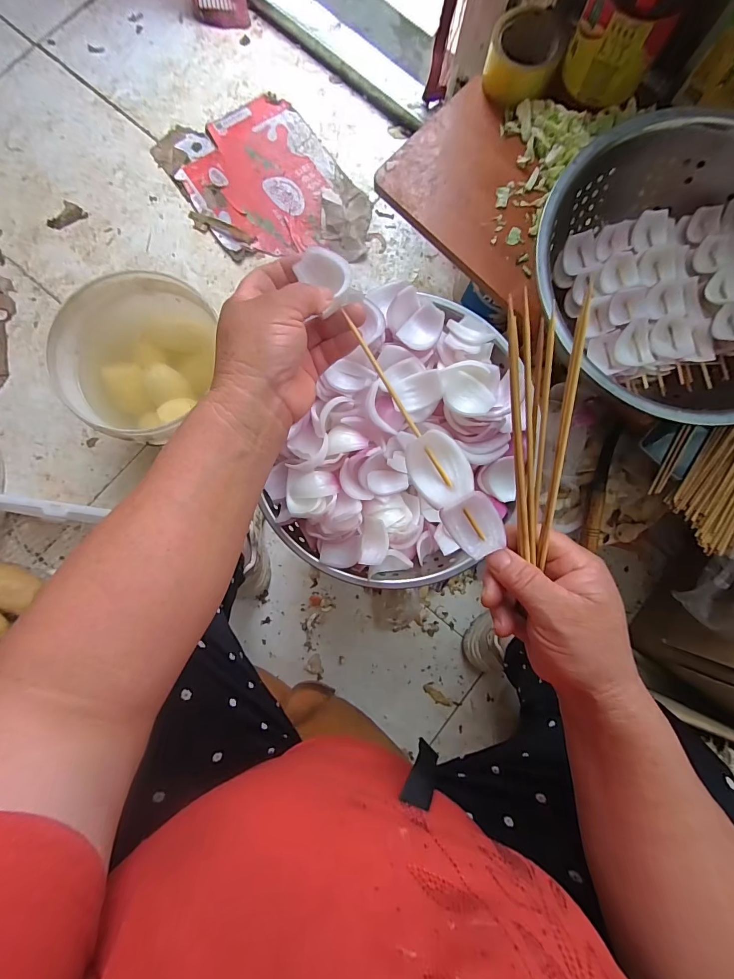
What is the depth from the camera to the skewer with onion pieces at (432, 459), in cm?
27.0
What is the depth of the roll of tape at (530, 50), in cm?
52.2
